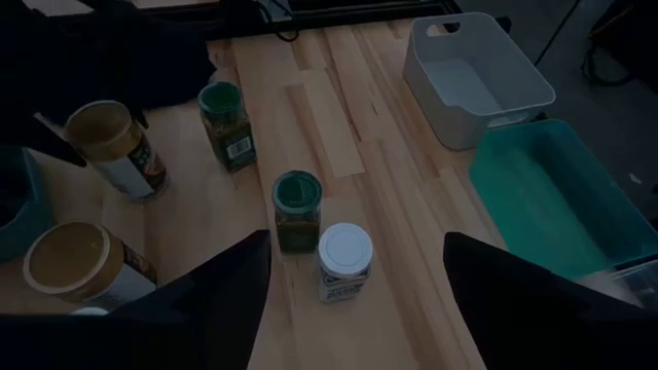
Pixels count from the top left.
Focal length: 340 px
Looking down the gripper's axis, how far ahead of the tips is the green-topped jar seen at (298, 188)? 7.2 in.
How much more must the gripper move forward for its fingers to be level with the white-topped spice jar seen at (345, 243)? 5.7 in.
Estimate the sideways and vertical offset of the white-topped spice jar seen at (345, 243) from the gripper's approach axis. Right by 0.1 in / down by 3.3 in.
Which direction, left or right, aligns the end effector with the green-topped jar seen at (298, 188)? Left.
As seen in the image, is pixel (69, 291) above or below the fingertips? Below.
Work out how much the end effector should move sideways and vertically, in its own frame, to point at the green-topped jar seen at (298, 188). Left by 1.6 in / down by 2.0 in.
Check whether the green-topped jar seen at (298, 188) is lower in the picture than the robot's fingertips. No.
